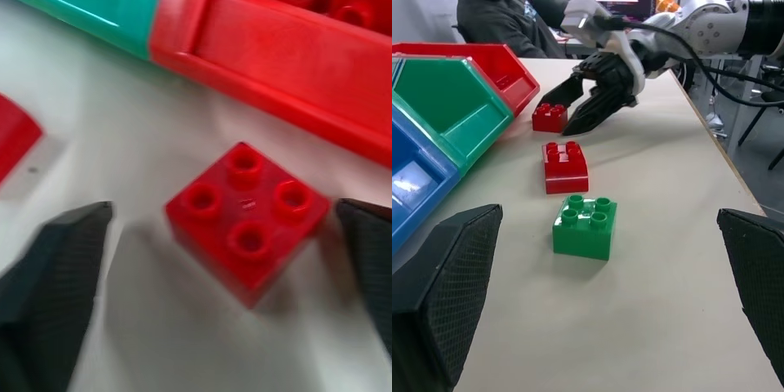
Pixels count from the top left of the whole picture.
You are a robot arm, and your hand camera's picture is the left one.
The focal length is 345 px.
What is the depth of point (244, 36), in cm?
8.4
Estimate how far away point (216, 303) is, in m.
0.10
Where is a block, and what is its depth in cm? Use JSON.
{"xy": [246, 220], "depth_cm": 8.8}
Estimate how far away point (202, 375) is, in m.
0.09
